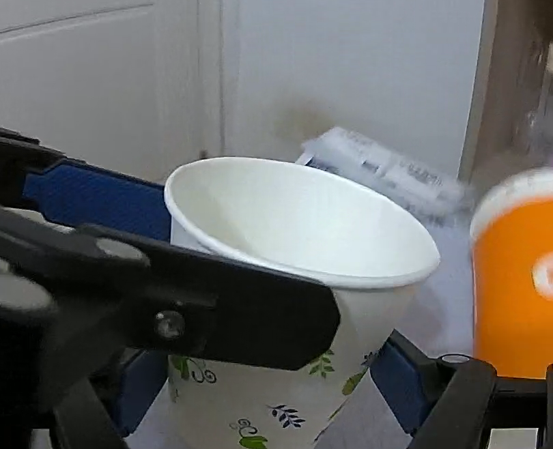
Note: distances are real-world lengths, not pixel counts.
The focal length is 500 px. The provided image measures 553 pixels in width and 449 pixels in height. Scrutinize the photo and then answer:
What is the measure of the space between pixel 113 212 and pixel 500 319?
15.0cm

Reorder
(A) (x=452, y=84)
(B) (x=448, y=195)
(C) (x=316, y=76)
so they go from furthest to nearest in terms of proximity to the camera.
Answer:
(C) (x=316, y=76) → (A) (x=452, y=84) → (B) (x=448, y=195)

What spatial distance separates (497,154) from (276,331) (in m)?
0.656

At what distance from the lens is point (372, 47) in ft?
3.419

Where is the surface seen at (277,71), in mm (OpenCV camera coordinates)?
(3, -390, 1263)

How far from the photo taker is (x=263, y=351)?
0.083 meters

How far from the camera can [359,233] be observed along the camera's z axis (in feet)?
0.458

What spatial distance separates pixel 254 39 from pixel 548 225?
46.78 inches

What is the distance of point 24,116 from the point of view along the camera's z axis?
998 millimetres

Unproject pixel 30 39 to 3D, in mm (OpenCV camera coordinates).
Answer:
(-515, -389, 929)

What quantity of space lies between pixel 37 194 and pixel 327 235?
0.292 ft

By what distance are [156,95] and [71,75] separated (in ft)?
0.823

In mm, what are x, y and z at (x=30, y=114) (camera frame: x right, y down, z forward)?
(-539, -242, 1006)

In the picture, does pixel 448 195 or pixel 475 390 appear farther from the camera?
pixel 448 195

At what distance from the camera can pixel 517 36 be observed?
0.560 meters

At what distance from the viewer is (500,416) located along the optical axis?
0.281 ft

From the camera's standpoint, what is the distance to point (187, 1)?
1.181 meters

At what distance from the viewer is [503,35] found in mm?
526

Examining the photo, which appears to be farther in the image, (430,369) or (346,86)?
(346,86)

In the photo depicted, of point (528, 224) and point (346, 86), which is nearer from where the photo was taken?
point (528, 224)

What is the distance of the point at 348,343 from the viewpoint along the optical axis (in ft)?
0.332

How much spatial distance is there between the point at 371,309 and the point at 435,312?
0.585 ft

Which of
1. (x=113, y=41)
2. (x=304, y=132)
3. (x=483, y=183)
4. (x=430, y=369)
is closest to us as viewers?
(x=430, y=369)
